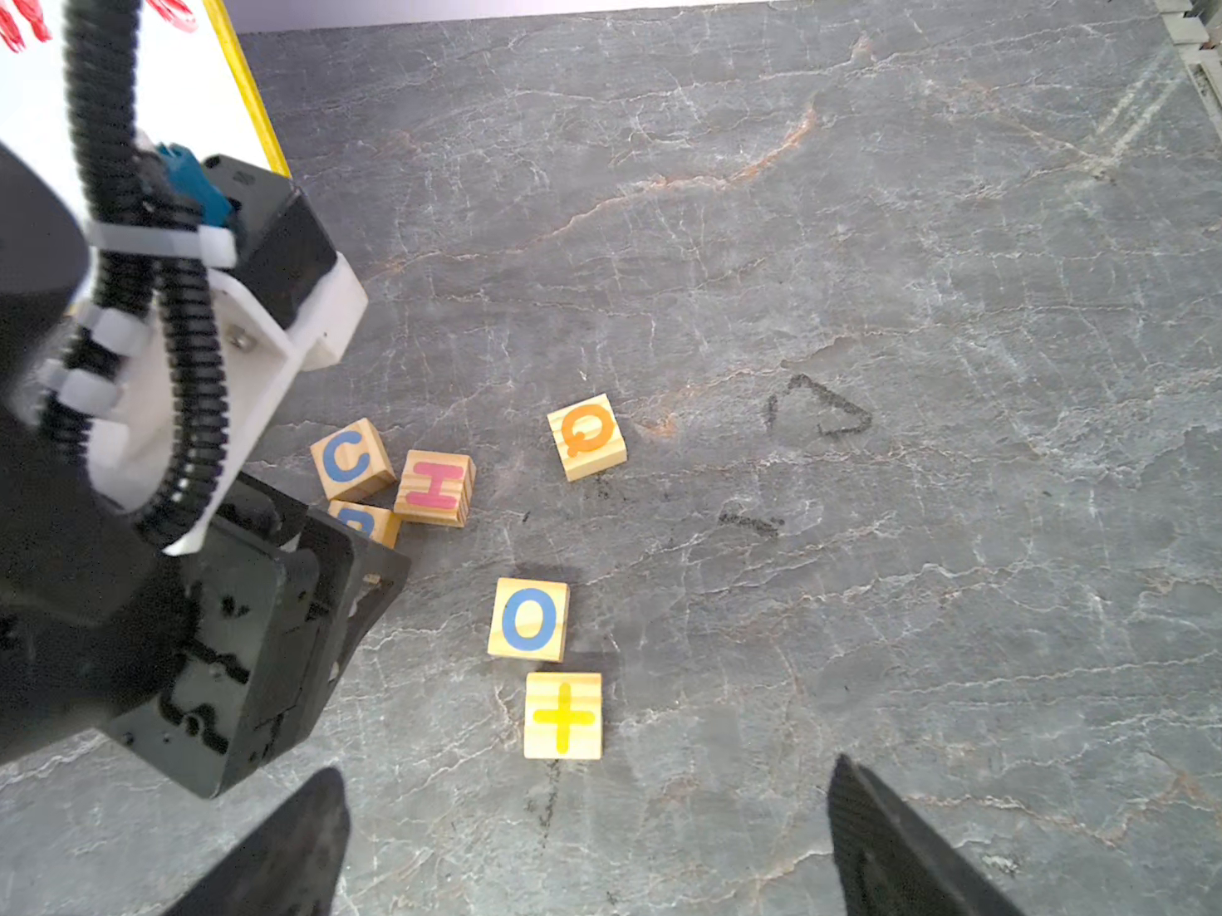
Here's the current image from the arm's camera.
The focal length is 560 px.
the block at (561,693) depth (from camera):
220 mm
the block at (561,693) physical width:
30 mm
